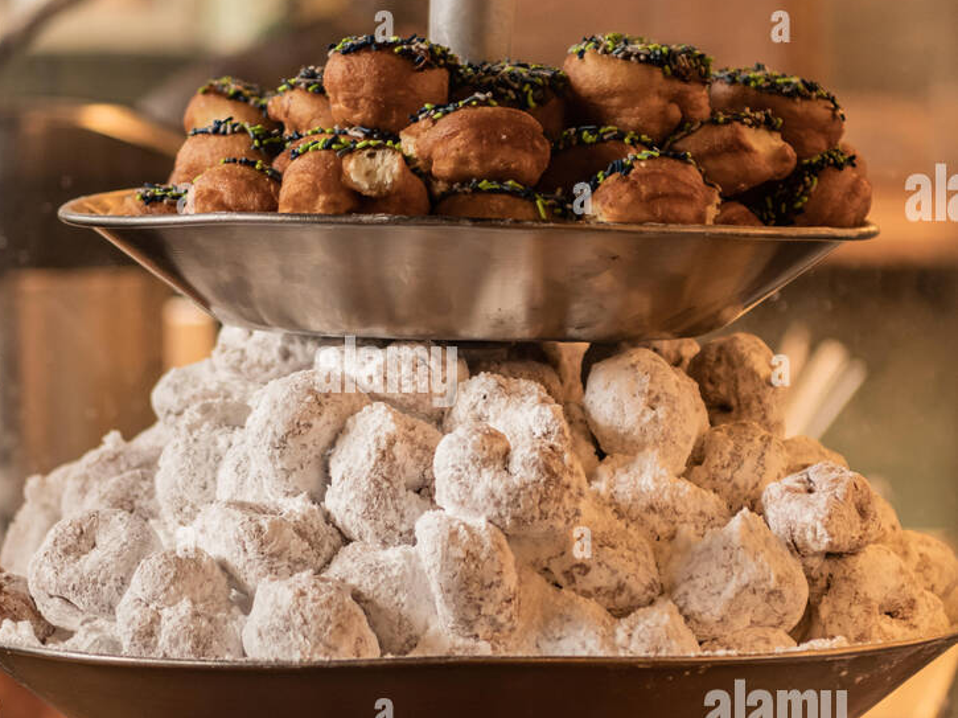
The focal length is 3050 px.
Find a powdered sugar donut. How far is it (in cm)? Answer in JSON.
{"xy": [509, 458], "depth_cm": 122.3}
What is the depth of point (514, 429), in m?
1.236
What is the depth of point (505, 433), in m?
1.238
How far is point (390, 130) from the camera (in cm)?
126.9
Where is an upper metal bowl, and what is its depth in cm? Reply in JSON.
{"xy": [463, 274], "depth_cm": 121.4}
